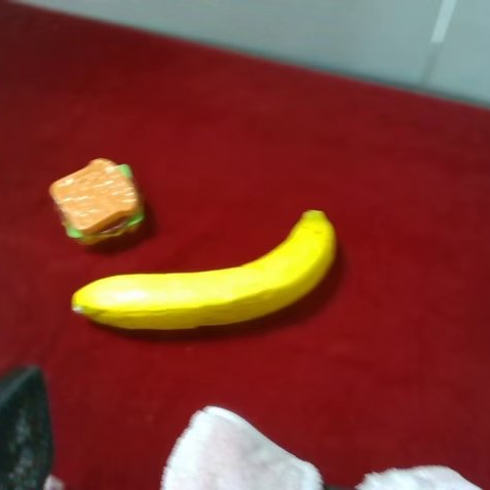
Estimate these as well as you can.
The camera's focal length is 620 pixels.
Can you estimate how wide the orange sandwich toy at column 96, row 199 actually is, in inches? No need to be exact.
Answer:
~2 in
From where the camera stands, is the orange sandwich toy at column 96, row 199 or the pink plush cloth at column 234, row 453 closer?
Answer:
the pink plush cloth
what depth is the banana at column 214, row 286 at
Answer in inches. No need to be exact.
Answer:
~16 in
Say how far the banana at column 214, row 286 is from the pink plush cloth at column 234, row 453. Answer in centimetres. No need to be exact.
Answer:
~12 cm
